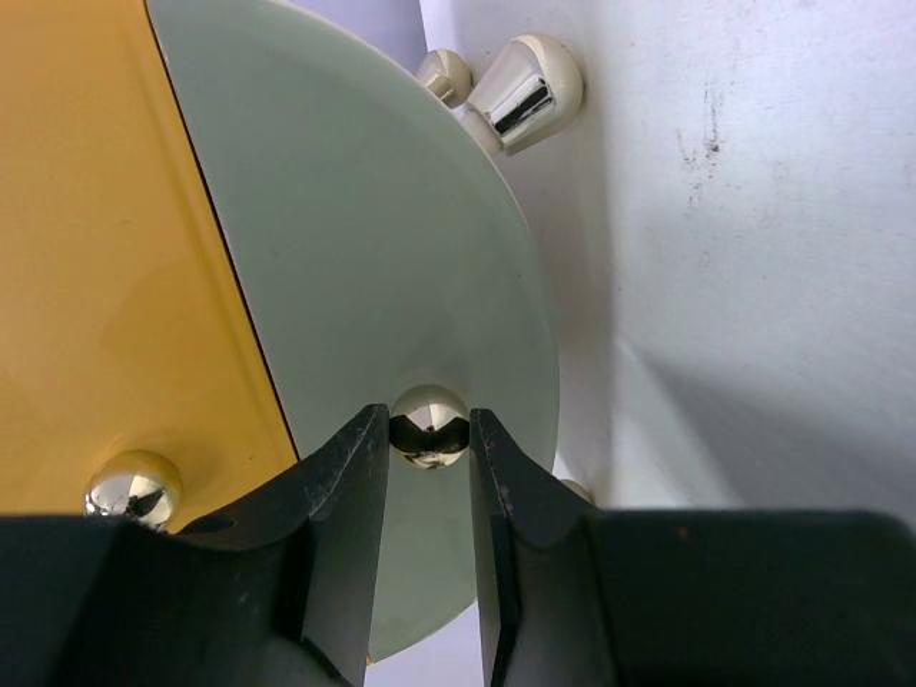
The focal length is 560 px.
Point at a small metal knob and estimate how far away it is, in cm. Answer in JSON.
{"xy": [138, 485], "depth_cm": 13.6}
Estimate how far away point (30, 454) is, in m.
0.133
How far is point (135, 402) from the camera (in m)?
0.133
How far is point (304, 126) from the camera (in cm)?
11.6
